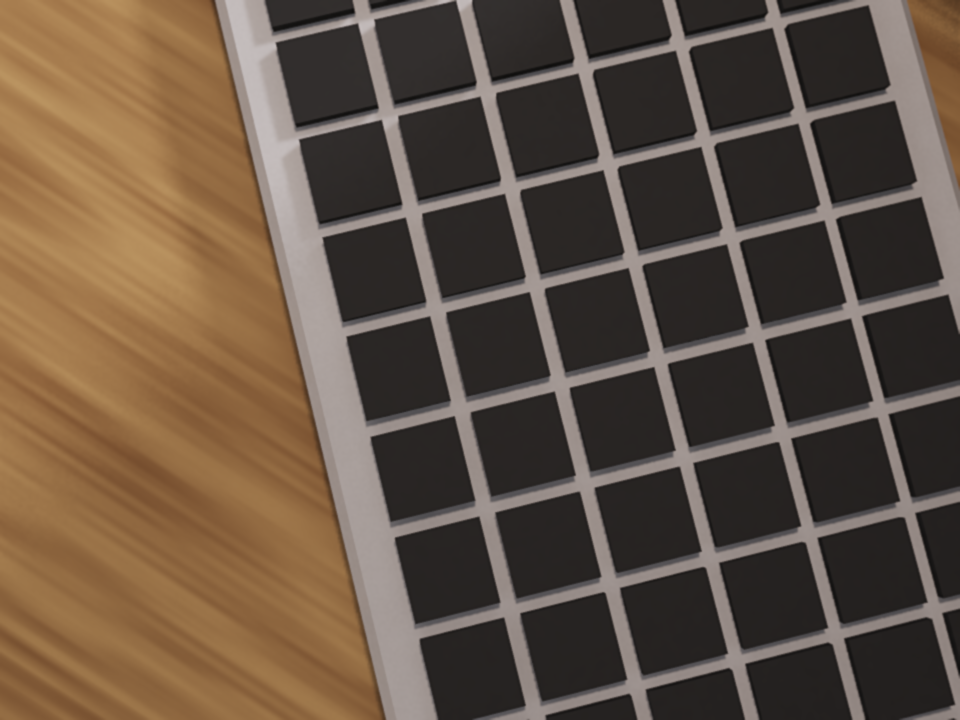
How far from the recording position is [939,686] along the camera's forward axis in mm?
235

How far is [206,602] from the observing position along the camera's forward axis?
250 mm

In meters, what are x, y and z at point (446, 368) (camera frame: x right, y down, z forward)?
(-0.006, 0.002, 0.241)

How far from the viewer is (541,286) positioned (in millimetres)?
243

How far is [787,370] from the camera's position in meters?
0.24

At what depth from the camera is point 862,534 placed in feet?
0.78

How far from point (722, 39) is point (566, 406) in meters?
0.07

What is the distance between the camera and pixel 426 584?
23.5cm

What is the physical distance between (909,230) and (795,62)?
38mm

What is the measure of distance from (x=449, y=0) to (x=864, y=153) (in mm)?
84

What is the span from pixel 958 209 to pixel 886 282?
0.02m

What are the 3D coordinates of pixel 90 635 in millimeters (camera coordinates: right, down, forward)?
(-75, 53, 249)

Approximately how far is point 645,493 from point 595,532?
0.039 ft

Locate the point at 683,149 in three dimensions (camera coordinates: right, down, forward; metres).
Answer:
(0.039, -0.040, 0.245)

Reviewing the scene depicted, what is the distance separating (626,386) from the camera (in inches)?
9.39

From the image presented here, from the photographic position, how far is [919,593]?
237 millimetres

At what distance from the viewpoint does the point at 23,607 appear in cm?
24.9

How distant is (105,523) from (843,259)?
15.1 cm
